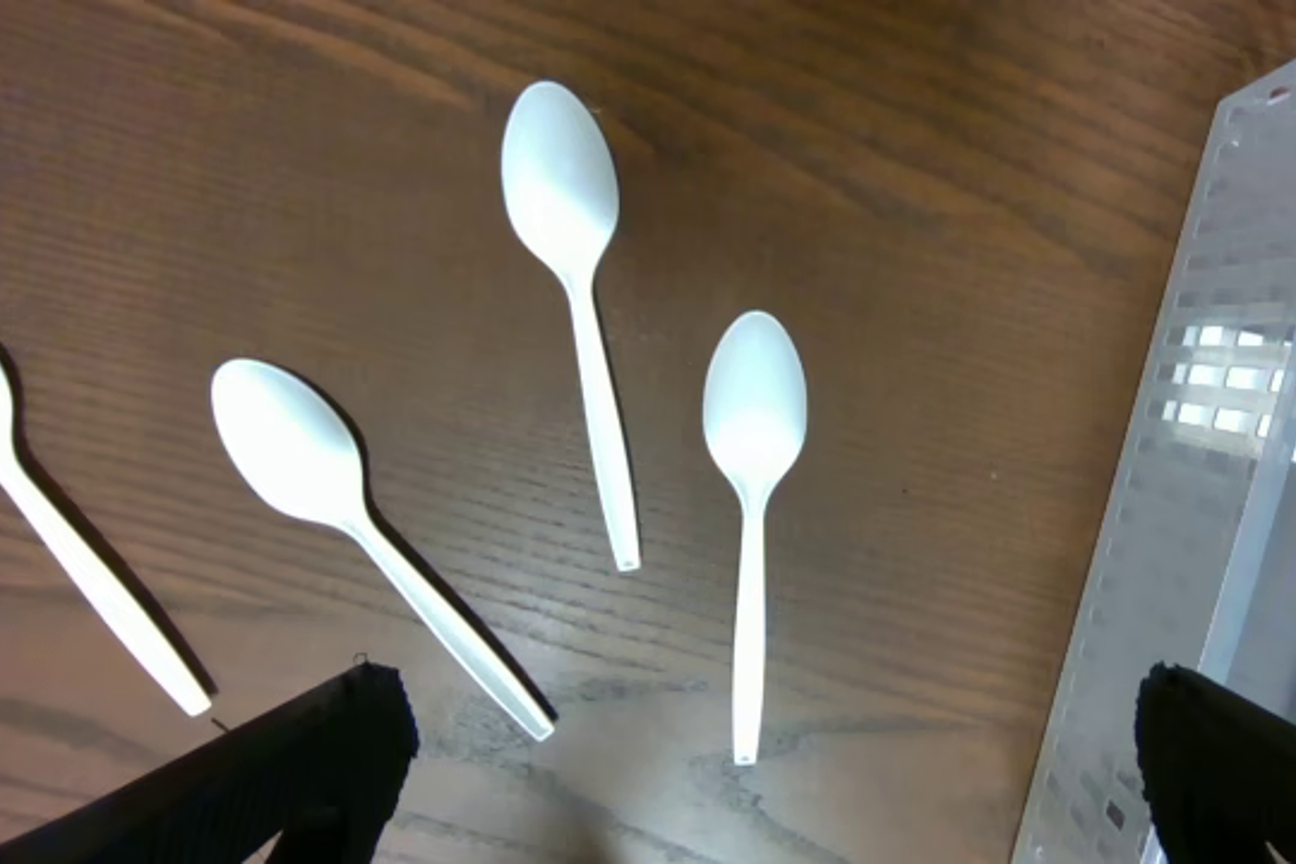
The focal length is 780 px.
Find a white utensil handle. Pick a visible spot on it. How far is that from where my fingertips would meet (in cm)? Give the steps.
Where the fingertips would meet: pixel (756, 709), depth ≈ 9.5 cm
White utensil handle: pixel (111, 598), depth ≈ 26.1 cm
Forward = object depth - fingertip depth = 26.1 - 9.5 = 16.6 cm
Right of the fingertips ≈ -22.0 cm
Down from the fingertips ≈ 2.2 cm
Straight-line distance = √(forward² + right² + down²) = √(16.6² + (-22.0)² + 2.2²) = 27.6 cm
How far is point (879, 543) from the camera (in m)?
0.295
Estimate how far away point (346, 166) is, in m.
0.256
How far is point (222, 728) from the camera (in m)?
0.273
